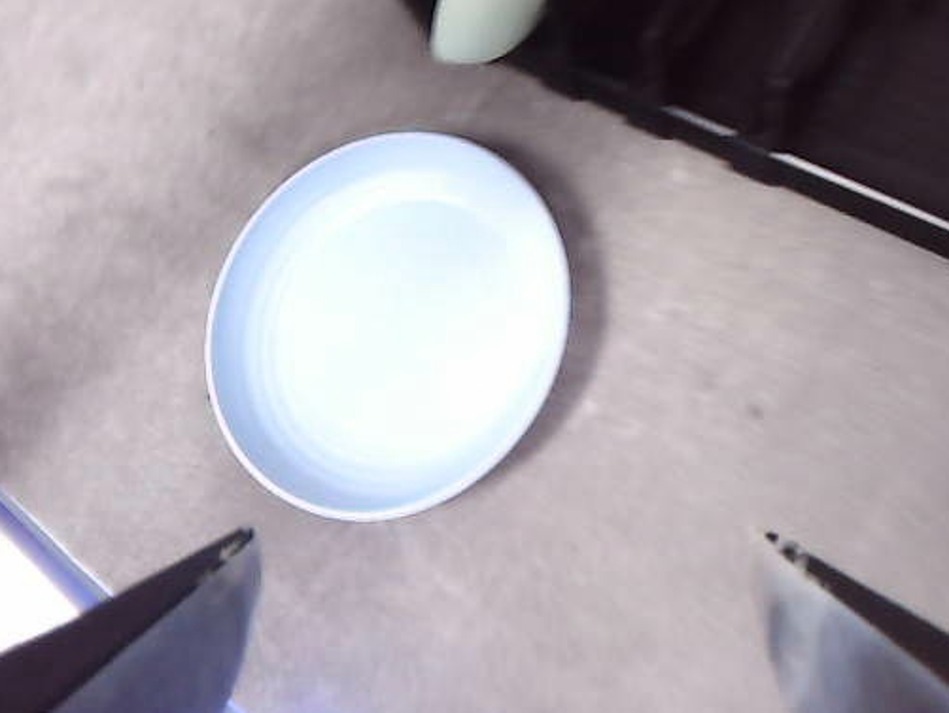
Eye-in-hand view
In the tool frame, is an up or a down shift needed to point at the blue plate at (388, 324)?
down
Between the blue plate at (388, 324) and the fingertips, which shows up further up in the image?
the blue plate at (388, 324)
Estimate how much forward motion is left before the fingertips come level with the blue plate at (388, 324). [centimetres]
roughly 30.9 cm
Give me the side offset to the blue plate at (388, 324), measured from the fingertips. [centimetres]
6.8 cm left
